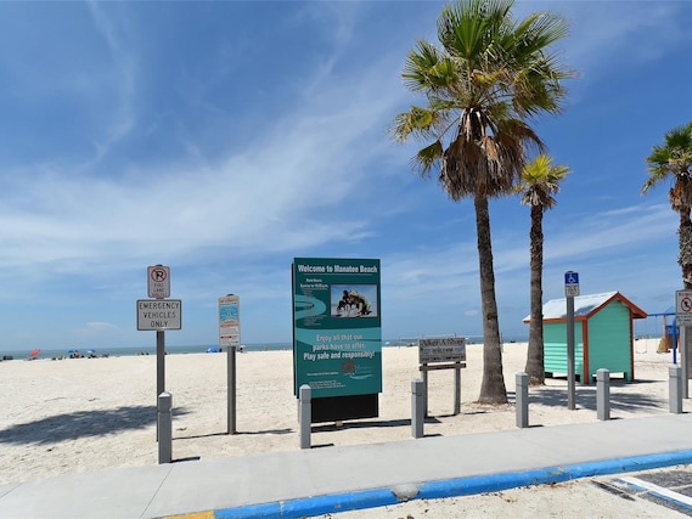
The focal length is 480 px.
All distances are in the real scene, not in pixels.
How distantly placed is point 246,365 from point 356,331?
19213mm

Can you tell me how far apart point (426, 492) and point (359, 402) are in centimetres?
386

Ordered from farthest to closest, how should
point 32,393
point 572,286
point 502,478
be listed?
point 32,393 → point 572,286 → point 502,478

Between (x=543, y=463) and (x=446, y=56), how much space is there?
8510 mm

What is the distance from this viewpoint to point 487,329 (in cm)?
1119

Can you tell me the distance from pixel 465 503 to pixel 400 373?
48.2 ft

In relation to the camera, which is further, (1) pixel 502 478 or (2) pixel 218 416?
(2) pixel 218 416

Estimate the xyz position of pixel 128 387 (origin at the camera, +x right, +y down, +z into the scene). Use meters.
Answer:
(-8.19, 4.81, 17.80)

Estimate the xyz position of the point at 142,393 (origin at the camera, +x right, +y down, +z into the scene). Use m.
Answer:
(-6.74, 4.44, 15.71)

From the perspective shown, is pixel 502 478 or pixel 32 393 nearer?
pixel 502 478

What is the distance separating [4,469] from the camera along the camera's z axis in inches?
272

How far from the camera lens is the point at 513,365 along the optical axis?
986 inches

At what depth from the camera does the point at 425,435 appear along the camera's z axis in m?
8.19

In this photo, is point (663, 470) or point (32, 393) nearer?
point (663, 470)

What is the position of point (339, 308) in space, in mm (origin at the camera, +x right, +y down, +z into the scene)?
(-122, 952, 9312)

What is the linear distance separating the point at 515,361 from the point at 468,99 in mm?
20452

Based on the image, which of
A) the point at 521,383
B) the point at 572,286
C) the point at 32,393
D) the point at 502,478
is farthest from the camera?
the point at 32,393

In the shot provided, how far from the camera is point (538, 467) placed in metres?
6.28

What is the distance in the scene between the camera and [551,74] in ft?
34.7

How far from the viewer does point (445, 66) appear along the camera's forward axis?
10.6 meters

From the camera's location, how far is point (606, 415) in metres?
9.17

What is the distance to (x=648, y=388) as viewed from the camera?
45.3ft

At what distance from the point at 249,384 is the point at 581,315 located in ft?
37.3
